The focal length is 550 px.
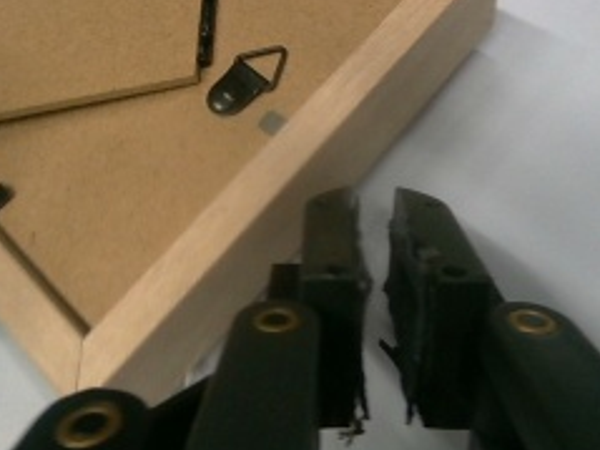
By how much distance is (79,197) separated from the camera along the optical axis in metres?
0.110

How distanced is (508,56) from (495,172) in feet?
0.108

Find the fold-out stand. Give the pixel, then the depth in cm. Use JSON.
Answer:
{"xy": [36, 54], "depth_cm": 12.4}

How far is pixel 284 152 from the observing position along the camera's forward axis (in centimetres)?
9.9

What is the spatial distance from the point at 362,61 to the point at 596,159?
5.7 centimetres

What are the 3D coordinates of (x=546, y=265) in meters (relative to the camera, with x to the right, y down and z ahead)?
(0.050, 0.008, 0.109)

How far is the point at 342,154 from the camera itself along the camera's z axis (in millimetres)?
105

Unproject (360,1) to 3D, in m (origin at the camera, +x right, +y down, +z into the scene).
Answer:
(0.013, -0.047, 0.114)

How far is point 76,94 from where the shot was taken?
0.116m

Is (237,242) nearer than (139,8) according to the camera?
Yes

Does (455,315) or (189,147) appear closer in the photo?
(455,315)

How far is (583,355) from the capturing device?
61 millimetres

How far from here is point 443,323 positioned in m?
0.071

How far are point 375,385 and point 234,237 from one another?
41 millimetres

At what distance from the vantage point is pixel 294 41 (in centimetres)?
11.3

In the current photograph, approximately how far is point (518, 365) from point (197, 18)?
9.6 centimetres

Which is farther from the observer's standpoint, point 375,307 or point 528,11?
point 528,11

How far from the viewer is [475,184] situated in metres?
0.120

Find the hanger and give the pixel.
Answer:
[244,79]
